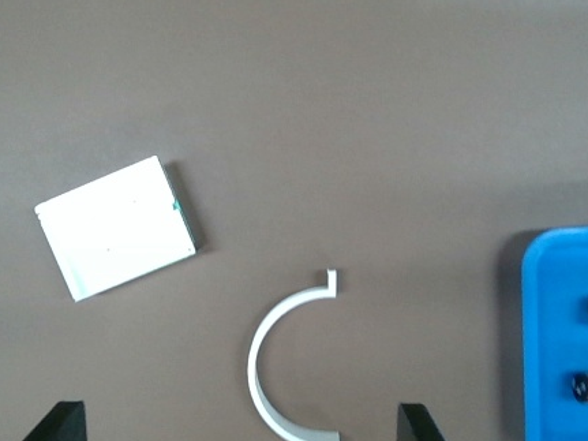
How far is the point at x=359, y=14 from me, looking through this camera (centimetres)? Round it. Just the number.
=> 52
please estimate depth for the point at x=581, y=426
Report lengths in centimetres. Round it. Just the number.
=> 55
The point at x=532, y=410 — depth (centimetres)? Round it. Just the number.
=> 52
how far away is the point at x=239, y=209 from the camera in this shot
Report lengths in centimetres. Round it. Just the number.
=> 54
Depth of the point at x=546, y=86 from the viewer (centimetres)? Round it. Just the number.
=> 53
